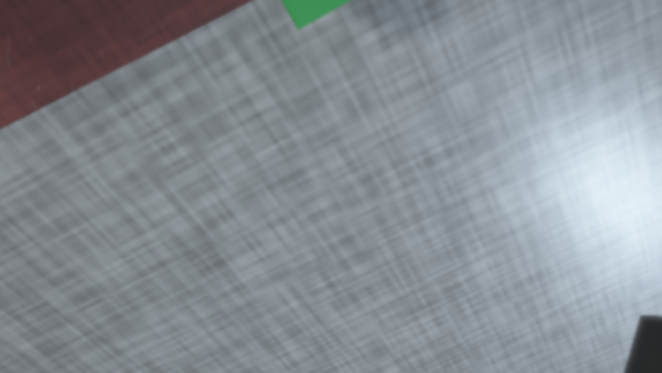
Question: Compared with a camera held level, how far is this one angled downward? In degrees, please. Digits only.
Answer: 57

